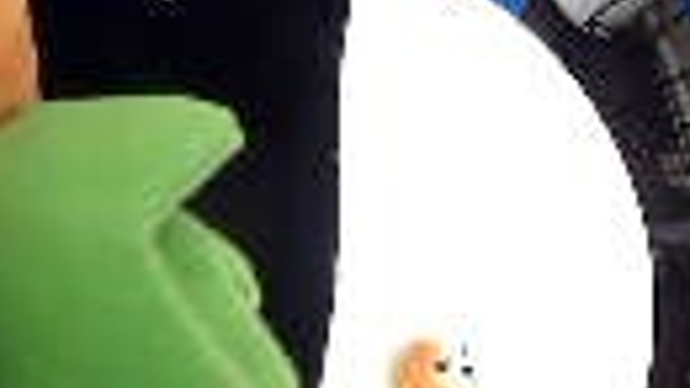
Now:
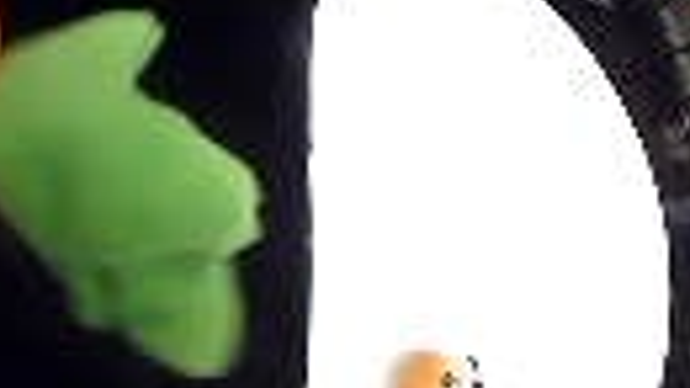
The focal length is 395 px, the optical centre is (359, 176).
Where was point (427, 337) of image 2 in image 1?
[426, 326]
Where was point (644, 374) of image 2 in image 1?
[628, 379]
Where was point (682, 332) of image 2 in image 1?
[672, 348]
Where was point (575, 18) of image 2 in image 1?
[571, 52]
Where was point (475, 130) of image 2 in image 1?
[468, 153]
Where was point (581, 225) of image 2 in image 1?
[565, 240]
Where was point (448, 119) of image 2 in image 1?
[445, 143]
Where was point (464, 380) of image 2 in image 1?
[455, 364]
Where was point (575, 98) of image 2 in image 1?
[561, 126]
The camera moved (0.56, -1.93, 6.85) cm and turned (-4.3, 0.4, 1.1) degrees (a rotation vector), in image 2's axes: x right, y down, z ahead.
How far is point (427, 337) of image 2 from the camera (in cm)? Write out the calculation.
Match in image 1: (426, 326)
Lens distortion: too large to triangulate
Depth ≈ 41.2 cm
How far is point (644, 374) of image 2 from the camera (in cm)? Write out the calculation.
Match in image 1: (628, 379)
Lens distortion: too large to triangulate
Depth ≈ 48.2 cm
